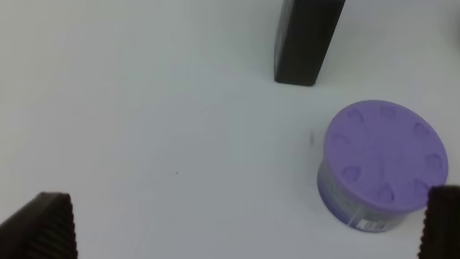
The purple-lidded tub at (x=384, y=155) left of the gripper? True or false? false
How much more must the gripper move forward for its fingers to be level with the purple-lidded tub in centimetres? 19.8 centimetres
